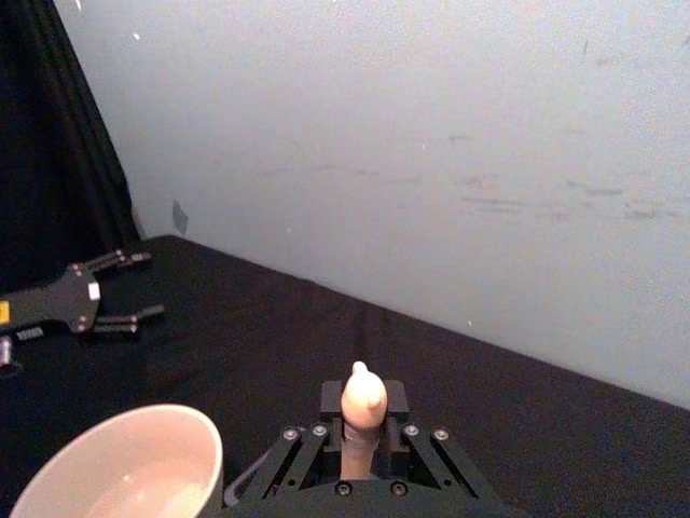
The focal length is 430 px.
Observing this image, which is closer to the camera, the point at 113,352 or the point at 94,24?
the point at 113,352

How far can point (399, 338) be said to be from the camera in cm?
48.6

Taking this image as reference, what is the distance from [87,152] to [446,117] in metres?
0.82

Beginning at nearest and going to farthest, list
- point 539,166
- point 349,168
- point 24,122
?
point 539,166 → point 349,168 → point 24,122

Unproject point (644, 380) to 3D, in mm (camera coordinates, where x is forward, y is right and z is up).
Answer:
(377, 270, -108)

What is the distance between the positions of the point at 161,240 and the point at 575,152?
0.78 metres

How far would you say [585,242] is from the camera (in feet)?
1.19

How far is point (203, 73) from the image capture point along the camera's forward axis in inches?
24.18

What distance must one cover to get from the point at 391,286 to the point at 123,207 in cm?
73.8

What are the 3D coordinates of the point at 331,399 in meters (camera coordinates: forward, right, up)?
(0.148, -0.004, -0.049)

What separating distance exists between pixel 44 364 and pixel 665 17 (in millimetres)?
702

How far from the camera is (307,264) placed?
0.64 meters

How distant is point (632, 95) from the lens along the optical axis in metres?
0.30

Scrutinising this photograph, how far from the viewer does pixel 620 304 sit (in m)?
0.36

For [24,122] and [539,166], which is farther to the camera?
[24,122]

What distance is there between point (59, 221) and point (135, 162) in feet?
0.73

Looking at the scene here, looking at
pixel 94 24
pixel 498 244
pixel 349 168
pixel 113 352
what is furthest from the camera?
pixel 94 24

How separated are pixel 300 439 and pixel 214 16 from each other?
58.2 cm

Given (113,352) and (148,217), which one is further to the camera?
(148,217)

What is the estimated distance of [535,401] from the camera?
1.257ft

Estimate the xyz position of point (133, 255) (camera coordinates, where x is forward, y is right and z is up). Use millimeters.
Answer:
(452, -225, 5)

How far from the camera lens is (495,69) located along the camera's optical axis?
13.88 inches

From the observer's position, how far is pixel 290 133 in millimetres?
548
